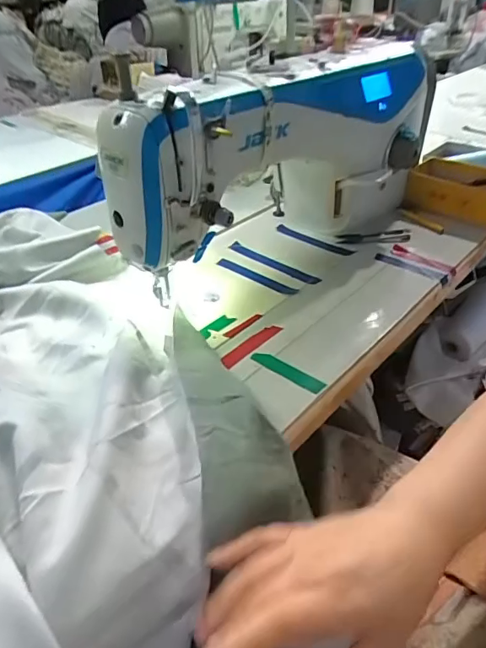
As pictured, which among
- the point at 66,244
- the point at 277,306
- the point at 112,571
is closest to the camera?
the point at 112,571

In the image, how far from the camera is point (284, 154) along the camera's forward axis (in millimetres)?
524

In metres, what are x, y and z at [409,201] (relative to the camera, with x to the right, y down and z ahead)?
(0.244, -0.180, 0.707)

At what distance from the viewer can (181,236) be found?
469 mm

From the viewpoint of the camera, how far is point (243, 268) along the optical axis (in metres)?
0.623

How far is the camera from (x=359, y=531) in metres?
0.301

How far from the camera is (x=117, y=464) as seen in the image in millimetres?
362

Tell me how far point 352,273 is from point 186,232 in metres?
0.234

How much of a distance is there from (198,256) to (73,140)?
0.783 meters

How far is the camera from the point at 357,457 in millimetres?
590

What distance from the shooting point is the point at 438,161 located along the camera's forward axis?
73.2cm

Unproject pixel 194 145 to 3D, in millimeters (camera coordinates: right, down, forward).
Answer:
(-42, -154, 416)

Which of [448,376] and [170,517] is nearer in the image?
[170,517]

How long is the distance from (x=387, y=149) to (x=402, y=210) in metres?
0.133

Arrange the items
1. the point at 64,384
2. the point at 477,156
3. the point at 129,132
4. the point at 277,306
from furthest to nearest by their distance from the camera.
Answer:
the point at 477,156
the point at 277,306
the point at 64,384
the point at 129,132

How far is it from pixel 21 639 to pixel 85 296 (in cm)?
35.5

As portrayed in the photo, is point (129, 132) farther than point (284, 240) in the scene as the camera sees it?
No

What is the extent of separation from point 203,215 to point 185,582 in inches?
12.28

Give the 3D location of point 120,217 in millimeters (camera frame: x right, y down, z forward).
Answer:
(-117, -102, 460)

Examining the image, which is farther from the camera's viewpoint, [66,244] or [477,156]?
[477,156]

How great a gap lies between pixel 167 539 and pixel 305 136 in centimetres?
40.8

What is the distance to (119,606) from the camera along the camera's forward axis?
30.6 cm

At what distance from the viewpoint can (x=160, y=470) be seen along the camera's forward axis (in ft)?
1.244
